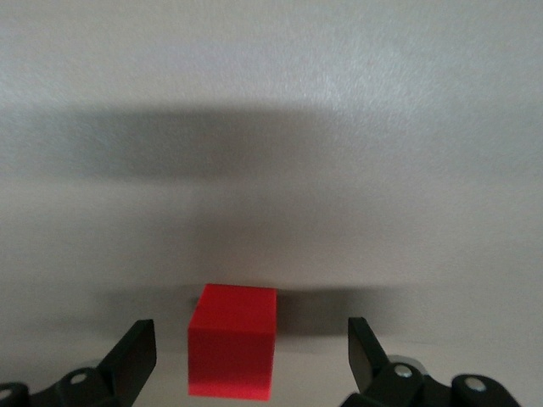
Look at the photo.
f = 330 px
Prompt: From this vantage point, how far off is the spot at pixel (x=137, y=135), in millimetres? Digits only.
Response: 143

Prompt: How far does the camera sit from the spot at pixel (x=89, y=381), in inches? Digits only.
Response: 4.0

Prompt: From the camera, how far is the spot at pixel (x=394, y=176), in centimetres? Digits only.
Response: 14.6

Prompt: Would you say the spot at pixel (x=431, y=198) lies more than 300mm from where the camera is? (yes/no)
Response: no

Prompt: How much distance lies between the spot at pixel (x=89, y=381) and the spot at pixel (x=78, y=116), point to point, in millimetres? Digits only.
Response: 105

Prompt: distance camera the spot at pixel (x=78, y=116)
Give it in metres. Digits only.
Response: 0.141

